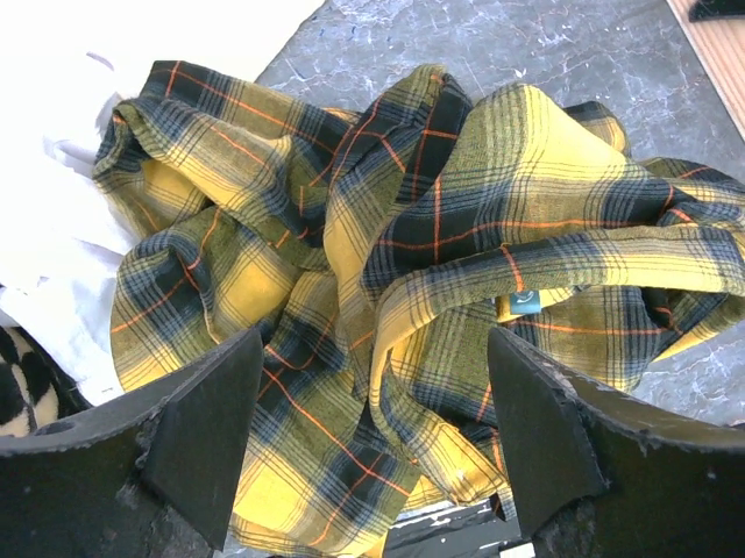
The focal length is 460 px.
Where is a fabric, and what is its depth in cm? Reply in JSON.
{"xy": [65, 241], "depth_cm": 26.1}
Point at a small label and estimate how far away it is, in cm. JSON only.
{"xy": [524, 302], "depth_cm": 22.5}
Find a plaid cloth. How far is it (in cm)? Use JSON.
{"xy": [484, 212], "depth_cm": 21.4}
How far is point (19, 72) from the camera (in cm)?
24.7
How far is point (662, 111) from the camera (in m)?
0.452
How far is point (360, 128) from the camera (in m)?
0.276
